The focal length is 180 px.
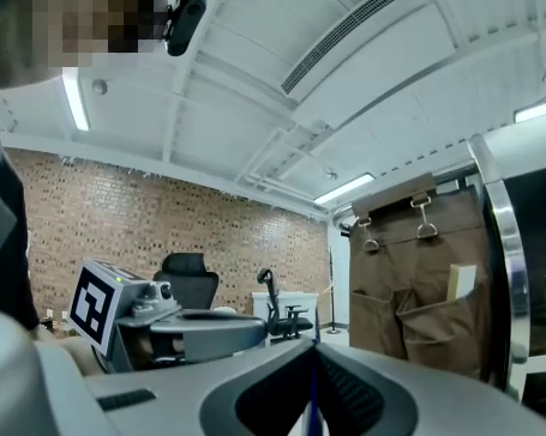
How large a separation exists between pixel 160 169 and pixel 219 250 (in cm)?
158.1

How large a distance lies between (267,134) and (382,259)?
259.9 cm

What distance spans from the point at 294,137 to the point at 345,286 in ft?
9.447

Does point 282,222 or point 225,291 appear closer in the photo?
point 225,291

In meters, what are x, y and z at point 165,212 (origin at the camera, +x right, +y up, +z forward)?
(-1.614, 0.115, 2.646)

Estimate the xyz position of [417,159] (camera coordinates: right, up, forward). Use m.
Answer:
(2.457, 1.143, 2.550)

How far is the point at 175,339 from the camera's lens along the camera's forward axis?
0.135 meters

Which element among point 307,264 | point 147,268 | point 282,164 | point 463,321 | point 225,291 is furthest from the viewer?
point 307,264

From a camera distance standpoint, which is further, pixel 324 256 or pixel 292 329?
pixel 324 256

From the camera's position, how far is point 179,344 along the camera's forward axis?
13.4cm

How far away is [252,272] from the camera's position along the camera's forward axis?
2993mm

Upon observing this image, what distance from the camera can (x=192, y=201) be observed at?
9.525ft

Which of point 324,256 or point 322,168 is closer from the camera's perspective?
point 322,168

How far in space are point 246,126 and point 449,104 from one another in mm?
2674

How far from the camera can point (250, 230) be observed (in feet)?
10.609

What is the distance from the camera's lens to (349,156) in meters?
2.762

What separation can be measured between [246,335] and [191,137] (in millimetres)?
2996

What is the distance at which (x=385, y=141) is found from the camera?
234.6 centimetres

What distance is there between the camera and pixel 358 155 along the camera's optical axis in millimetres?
2703

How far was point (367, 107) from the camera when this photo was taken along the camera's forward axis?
66.94 inches

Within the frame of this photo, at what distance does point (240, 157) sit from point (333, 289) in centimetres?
307.9

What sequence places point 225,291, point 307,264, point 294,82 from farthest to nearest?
point 307,264 > point 225,291 > point 294,82

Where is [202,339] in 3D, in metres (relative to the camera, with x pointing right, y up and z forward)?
(-0.067, -0.102, 0.136)
